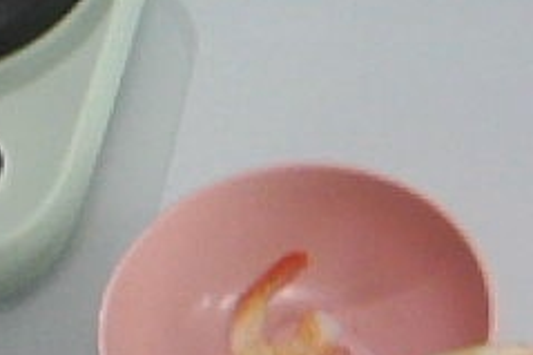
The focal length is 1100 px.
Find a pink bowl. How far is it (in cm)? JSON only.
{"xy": [393, 271], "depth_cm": 42.5}
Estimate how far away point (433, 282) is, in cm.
41.2
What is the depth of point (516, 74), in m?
0.526
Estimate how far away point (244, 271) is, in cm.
43.0
